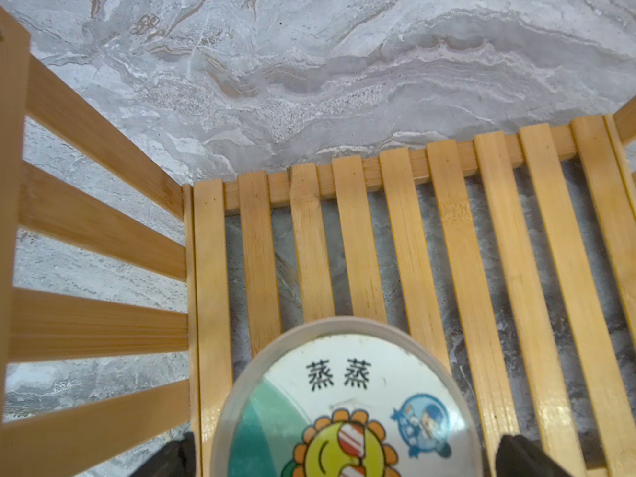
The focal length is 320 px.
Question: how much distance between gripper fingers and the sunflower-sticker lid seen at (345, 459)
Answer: 0.4cm

